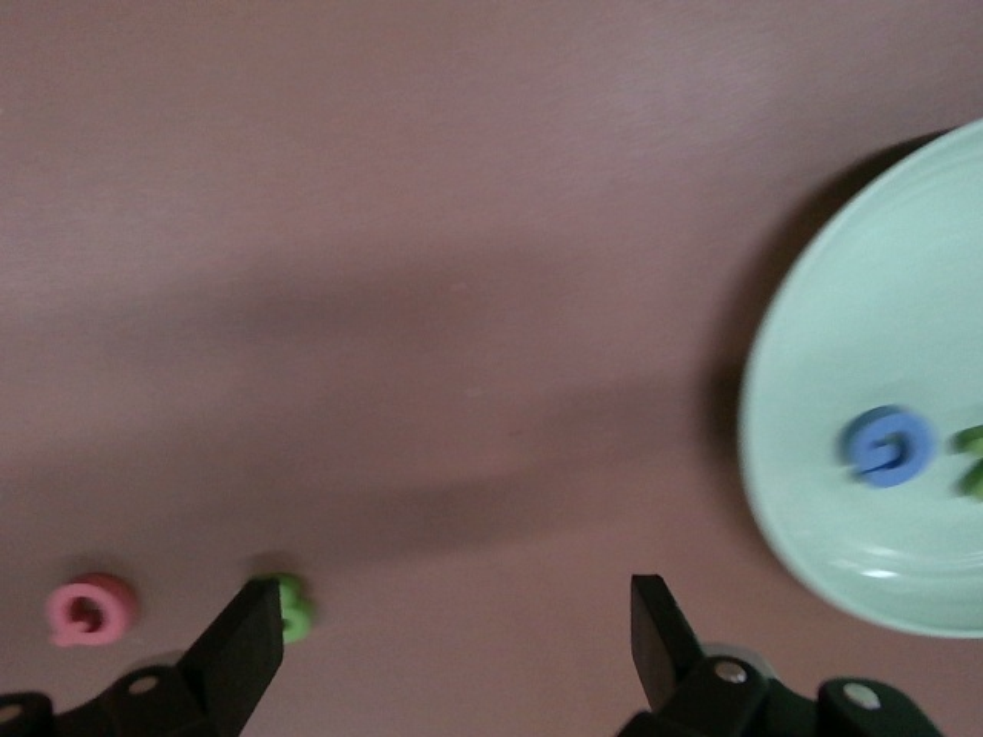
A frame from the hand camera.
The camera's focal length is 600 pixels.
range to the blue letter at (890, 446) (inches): 9.0
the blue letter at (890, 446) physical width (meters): 0.033
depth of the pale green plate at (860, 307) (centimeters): 22.0
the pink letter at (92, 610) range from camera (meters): 0.267
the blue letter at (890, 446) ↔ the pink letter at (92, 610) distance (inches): 13.7
